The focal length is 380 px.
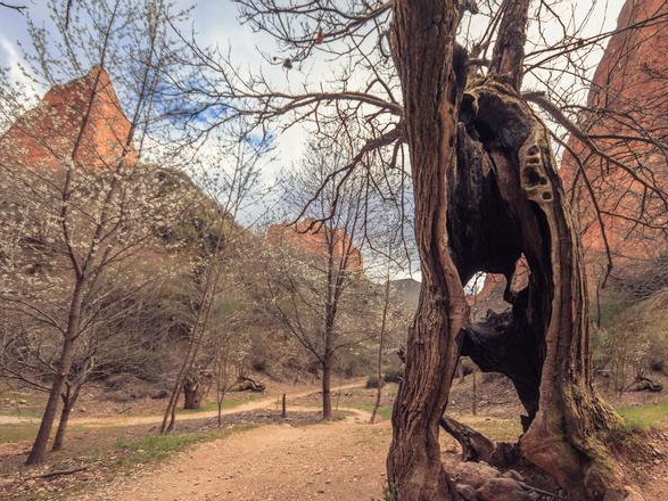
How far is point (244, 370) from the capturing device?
2059 centimetres

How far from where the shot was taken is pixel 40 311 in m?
6.19

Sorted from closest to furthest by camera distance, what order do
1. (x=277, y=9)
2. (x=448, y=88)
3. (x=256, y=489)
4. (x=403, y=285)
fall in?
1. (x=448, y=88)
2. (x=277, y=9)
3. (x=256, y=489)
4. (x=403, y=285)

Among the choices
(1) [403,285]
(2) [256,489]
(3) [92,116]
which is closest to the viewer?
(2) [256,489]

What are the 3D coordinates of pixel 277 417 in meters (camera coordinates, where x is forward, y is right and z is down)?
(11.73, -1.73, 5.10)

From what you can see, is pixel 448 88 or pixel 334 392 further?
pixel 334 392

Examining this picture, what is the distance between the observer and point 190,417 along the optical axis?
13.1m

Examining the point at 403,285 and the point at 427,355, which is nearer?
the point at 427,355

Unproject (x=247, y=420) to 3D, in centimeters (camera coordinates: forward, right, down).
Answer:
(1138, -255, 504)

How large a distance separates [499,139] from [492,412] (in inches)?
475

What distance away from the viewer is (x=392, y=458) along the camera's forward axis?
251cm

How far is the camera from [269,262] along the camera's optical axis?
1216 cm

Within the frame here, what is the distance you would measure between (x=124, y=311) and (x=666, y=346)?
15.6 m

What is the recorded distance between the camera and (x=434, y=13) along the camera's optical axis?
167 cm

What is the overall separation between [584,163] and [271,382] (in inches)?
895

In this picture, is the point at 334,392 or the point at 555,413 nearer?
the point at 555,413

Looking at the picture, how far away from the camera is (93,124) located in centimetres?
720

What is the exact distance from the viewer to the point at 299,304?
13741 millimetres

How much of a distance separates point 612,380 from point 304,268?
9440 mm

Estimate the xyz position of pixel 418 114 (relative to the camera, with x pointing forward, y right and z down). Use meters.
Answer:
(2.08, 0.46, -0.74)

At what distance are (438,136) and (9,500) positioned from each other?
19.6 ft

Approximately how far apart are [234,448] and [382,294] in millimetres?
6657

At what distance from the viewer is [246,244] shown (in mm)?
13693
